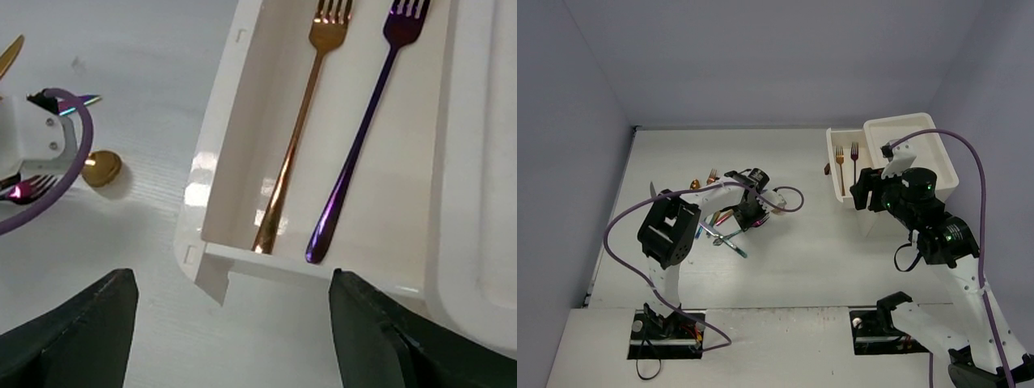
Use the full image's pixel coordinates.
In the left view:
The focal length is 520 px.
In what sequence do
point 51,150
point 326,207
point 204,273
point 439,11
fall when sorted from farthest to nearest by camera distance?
point 51,150 → point 439,11 → point 326,207 → point 204,273

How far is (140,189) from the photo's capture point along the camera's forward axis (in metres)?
0.492

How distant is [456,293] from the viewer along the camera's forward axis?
20.0cm

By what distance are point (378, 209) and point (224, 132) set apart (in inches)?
4.13

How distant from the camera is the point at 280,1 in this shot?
0.322 metres

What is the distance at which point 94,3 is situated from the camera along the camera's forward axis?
1.881 feet

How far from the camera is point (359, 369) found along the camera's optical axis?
0.373 ft

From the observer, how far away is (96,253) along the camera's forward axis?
0.472 metres

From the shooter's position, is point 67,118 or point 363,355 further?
point 67,118

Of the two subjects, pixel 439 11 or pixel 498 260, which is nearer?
pixel 498 260

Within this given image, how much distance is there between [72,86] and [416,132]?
0.375 metres

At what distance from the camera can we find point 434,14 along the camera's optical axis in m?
0.343

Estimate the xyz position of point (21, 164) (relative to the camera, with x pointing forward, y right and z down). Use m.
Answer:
(0.362, -0.172, -0.021)

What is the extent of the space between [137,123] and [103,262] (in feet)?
0.477

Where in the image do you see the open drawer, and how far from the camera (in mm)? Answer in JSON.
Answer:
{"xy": [228, 120], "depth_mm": 263}

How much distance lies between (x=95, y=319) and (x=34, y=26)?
1.817ft

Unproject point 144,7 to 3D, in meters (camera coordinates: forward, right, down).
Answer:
(0.566, -0.127, -0.207)

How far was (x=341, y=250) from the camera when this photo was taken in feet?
0.977
